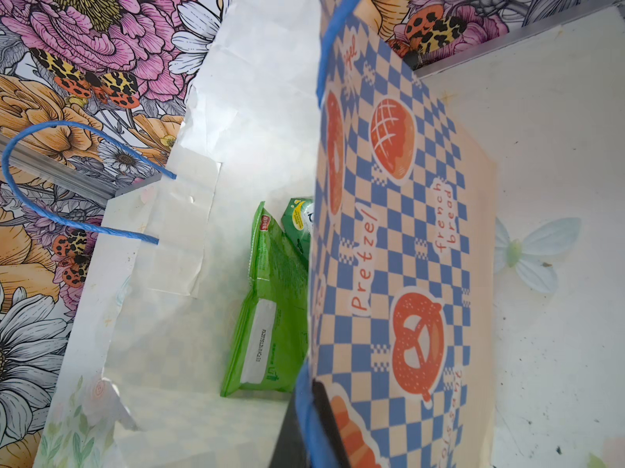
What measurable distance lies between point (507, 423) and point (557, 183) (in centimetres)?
25.6

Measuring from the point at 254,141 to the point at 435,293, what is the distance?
23.9 centimetres

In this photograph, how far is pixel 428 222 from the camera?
170mm

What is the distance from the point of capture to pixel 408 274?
0.484 feet

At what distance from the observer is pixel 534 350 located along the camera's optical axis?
27.1 cm

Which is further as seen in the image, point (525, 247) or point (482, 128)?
point (482, 128)

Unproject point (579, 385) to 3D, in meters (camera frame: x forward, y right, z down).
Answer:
(0.248, 0.256, 0.136)

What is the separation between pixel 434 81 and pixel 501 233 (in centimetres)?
25.4

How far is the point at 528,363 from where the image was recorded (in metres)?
0.269

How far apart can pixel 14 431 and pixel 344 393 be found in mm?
888

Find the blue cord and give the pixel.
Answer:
(308, 405)

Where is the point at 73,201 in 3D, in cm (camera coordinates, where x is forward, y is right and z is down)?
(74.1, -67.9, -8.7)

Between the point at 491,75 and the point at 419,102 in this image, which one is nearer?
the point at 419,102

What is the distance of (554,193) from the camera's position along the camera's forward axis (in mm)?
312

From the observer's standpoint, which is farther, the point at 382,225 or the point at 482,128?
the point at 482,128

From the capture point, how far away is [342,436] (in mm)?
98

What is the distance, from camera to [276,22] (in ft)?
0.644

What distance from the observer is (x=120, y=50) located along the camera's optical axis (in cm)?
44.2
